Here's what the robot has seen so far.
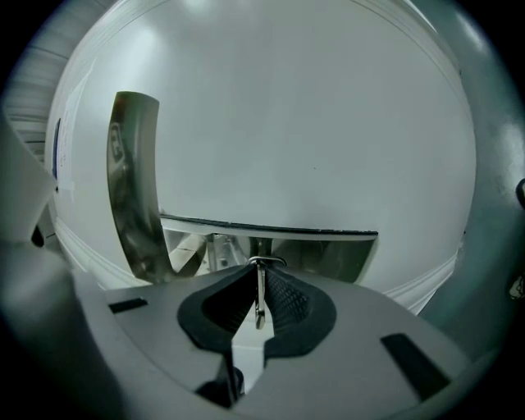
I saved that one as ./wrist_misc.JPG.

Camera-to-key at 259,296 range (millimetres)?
94 mm

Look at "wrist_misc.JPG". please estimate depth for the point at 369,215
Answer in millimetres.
115 mm

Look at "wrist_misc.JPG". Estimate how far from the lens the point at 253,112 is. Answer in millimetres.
91 mm

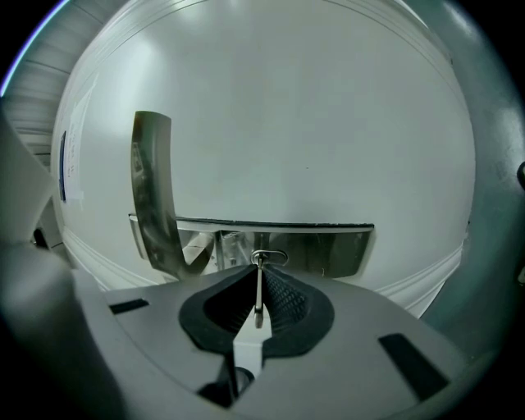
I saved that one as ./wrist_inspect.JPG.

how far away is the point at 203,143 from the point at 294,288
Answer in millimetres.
137 mm

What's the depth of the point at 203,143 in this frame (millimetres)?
103 mm

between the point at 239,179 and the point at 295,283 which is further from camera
the point at 239,179

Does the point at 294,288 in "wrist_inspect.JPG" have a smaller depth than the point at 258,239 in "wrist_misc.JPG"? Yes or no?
yes

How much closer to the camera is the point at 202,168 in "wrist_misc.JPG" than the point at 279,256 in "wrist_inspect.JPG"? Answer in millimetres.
30 mm

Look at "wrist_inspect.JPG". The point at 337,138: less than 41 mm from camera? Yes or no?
no

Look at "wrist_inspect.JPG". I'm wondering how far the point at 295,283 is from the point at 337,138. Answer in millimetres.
129 mm

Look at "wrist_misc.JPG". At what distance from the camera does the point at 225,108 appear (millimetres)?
89 mm

